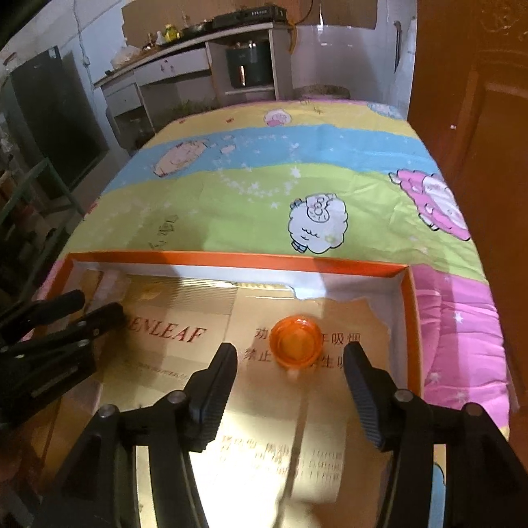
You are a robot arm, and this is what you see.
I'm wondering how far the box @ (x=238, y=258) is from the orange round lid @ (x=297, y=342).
6.3 cm
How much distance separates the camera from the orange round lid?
14.1 cm
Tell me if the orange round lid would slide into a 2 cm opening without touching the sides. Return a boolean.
false
